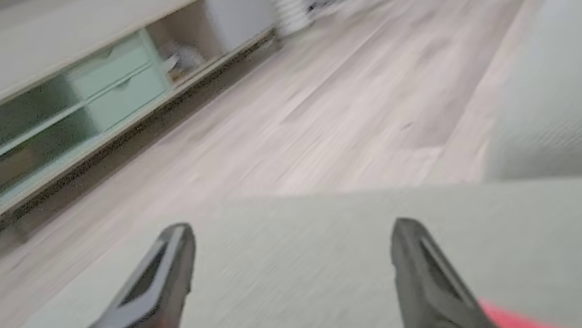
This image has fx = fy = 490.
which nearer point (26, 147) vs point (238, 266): Point (238, 266).
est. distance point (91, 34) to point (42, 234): 1.10 m.
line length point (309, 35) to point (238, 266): 2.94 m.
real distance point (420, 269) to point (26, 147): 2.15 m.
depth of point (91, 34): 2.48 m.
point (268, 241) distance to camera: 0.38 m.
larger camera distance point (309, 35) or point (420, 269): Point (309, 35).
